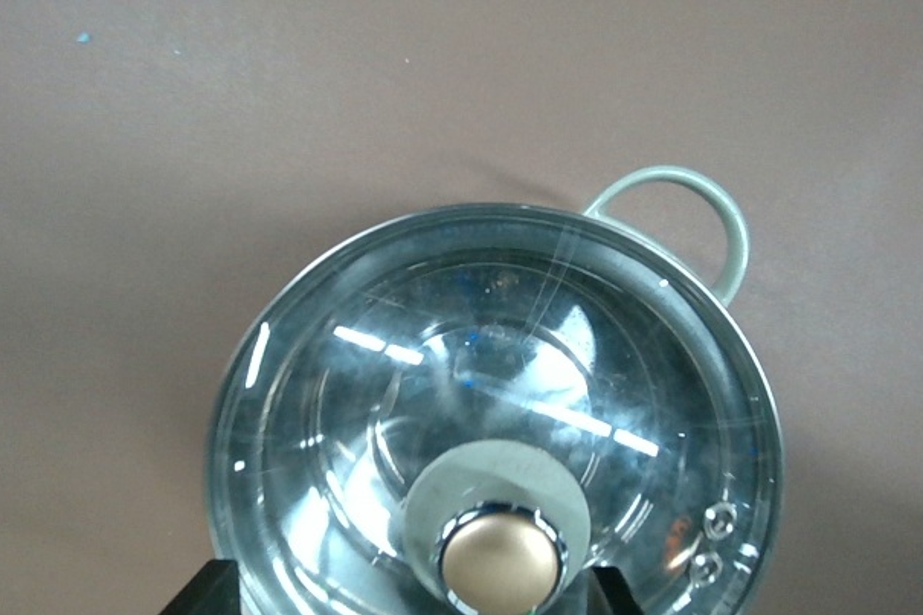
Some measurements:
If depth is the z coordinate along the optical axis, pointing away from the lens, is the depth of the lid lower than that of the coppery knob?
no

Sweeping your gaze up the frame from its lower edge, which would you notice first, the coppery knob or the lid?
the coppery knob

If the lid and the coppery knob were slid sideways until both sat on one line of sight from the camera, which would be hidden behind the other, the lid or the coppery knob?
the lid

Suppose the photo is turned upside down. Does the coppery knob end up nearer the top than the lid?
yes

